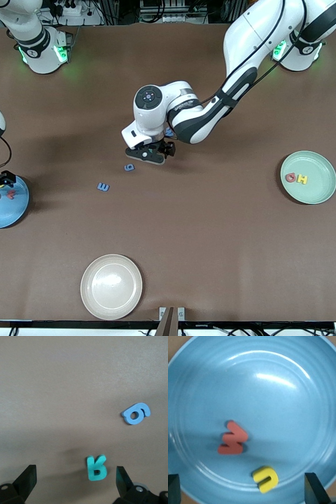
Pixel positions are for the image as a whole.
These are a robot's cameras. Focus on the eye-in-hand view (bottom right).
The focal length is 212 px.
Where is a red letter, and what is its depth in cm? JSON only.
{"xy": [233, 438], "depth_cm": 21.0}
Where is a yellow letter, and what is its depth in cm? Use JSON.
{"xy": [265, 479], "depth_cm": 22.4}
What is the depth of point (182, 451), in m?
0.205
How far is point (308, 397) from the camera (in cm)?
21.8
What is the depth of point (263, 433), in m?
0.219
